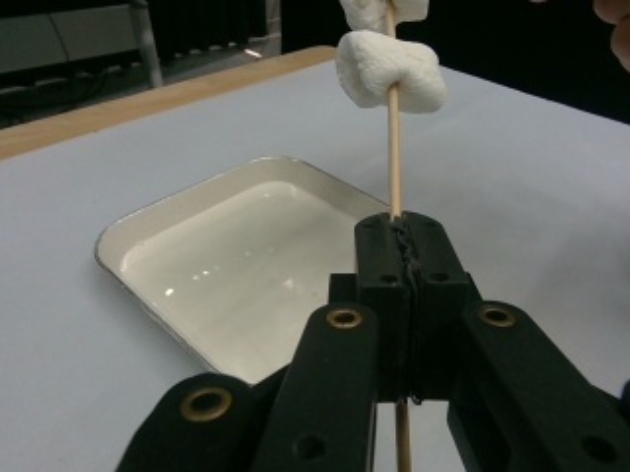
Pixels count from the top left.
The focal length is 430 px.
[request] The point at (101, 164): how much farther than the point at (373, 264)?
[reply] 25.7 cm
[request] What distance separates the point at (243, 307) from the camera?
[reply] 23.3 cm
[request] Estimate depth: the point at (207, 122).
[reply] 40.2 cm
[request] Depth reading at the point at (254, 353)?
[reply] 21.2 cm
